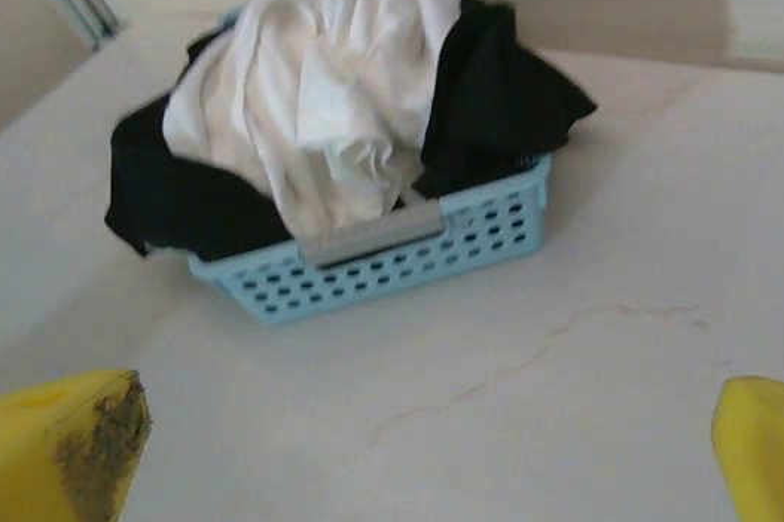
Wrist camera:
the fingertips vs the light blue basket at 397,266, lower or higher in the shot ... lower
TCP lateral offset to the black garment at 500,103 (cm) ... right 3.6
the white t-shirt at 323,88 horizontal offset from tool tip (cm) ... left 6.1
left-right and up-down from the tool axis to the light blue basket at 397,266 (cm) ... left 1.9, then down 12.8
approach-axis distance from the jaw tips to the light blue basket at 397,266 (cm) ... 22.7
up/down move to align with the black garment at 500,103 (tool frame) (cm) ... down 2.2
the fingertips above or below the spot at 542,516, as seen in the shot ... above
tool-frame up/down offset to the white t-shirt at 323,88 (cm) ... down 2.6
